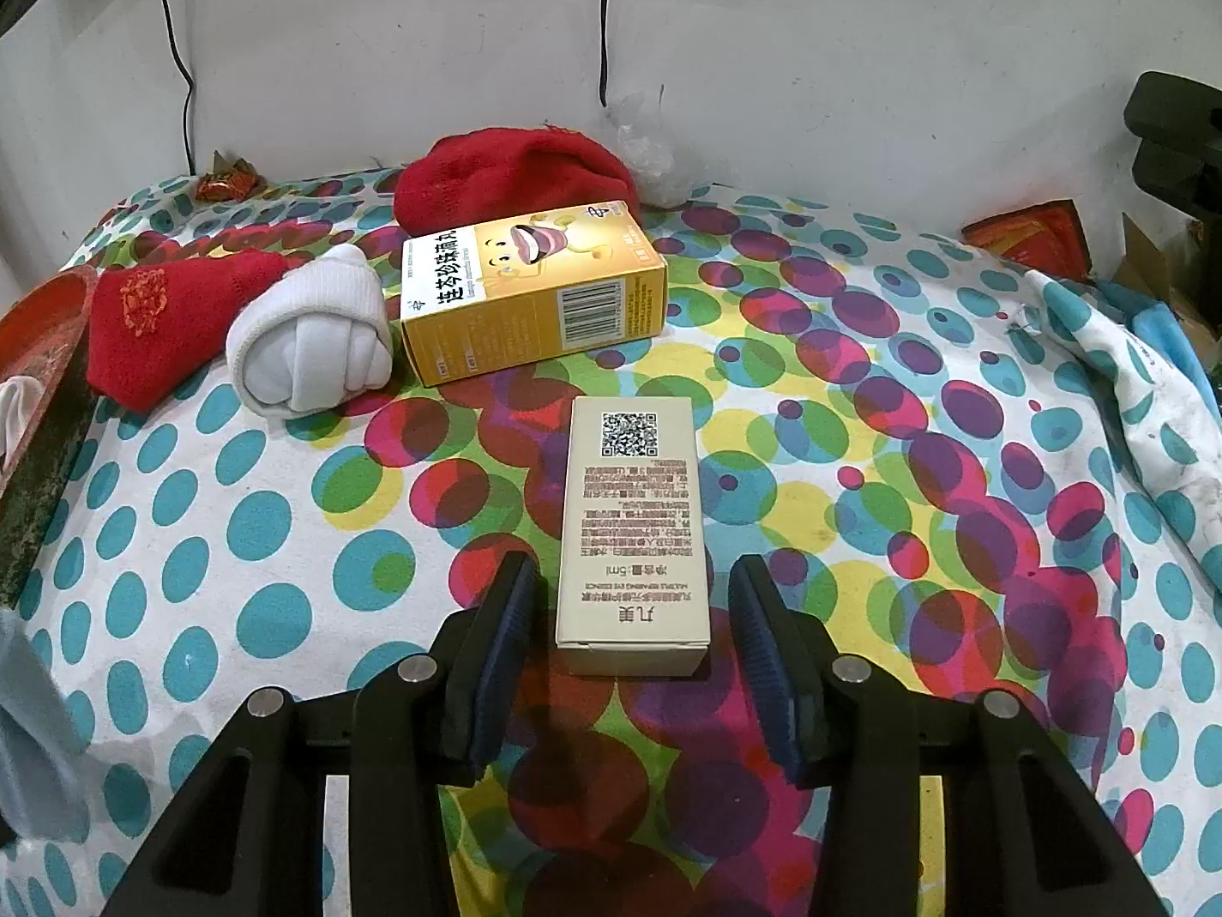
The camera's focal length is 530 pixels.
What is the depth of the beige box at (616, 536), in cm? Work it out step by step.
Actual size ≈ 2.7 cm
Endpoints: (562, 536), (702, 536)
Size in pixels = 702 - 562 = 140 px
Distance = focal length · actual size / size in pixels = 530 · 2.7 / 140 = 10.2 cm
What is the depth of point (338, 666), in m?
0.107
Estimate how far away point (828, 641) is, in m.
0.084
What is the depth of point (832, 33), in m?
0.184
